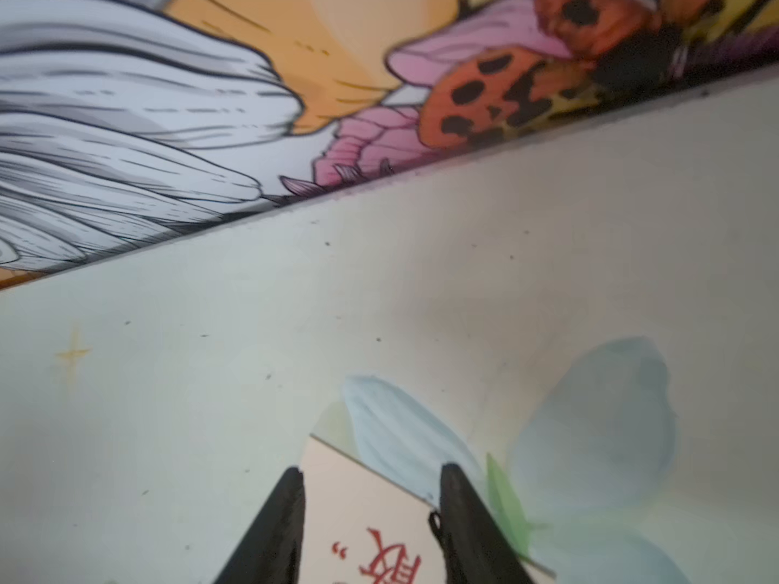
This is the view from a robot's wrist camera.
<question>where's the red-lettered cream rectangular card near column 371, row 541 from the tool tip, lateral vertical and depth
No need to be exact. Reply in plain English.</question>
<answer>Estimate: 1 millimetre to the left, 56 millimetres down and 17 millimetres forward.</answer>
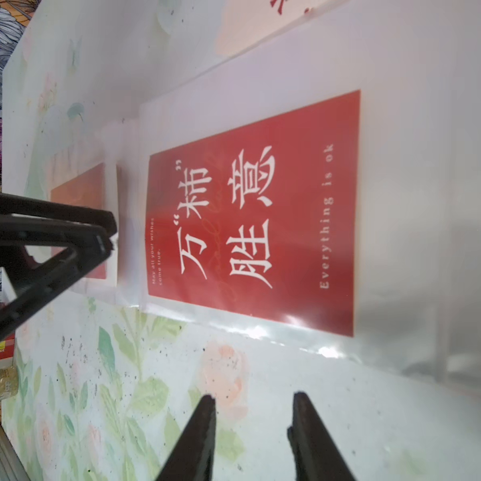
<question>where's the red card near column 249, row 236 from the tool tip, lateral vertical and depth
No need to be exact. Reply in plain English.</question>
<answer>Estimate: 3 millimetres to the left, 30 millimetres up and 70 millimetres forward.</answer>
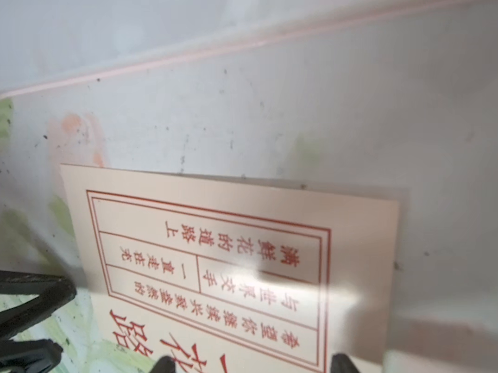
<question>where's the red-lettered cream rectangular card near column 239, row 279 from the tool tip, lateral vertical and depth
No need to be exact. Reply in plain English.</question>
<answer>Estimate: 6 millimetres to the left, 5 millimetres up and 31 millimetres forward.</answer>
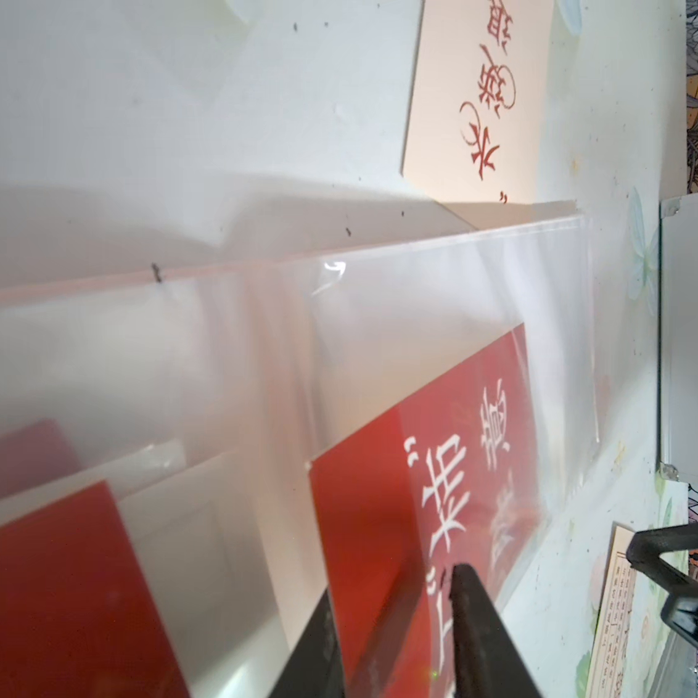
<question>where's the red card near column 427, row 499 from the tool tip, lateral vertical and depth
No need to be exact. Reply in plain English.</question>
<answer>Estimate: 5 millimetres to the right, 3 millimetres up and 24 millimetres forward.</answer>
